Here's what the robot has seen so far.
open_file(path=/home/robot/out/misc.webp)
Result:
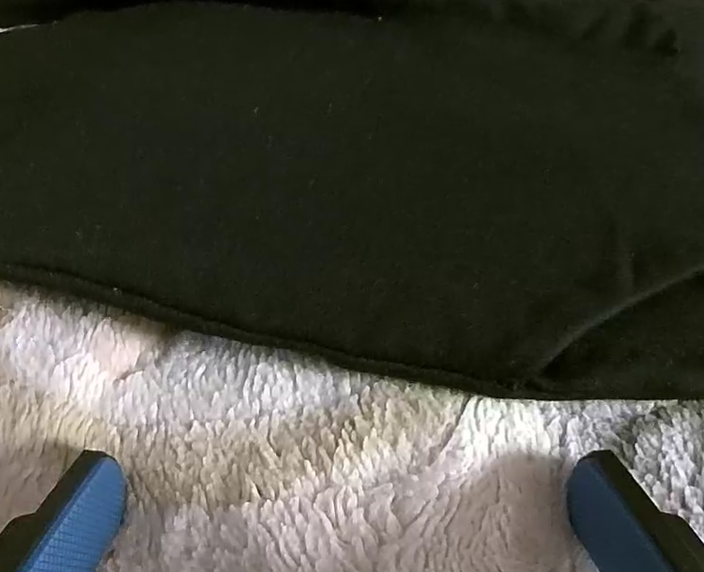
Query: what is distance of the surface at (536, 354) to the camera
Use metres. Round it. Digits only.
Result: 0.11
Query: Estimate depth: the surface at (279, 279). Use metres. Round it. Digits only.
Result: 0.13
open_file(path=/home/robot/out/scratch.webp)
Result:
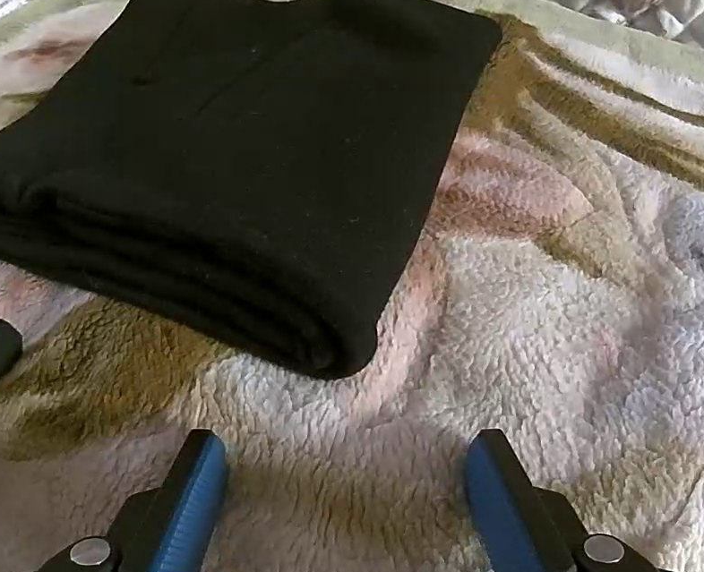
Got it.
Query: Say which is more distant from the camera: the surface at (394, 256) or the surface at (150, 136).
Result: surface at (150, 136)
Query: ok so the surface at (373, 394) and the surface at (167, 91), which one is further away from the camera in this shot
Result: surface at (167, 91)
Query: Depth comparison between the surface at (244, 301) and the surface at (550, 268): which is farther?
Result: surface at (550, 268)
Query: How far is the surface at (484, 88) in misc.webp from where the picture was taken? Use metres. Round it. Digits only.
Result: 0.19
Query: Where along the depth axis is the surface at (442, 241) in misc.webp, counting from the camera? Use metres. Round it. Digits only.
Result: 0.13
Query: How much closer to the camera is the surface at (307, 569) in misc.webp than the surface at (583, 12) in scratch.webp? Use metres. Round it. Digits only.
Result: 0.26
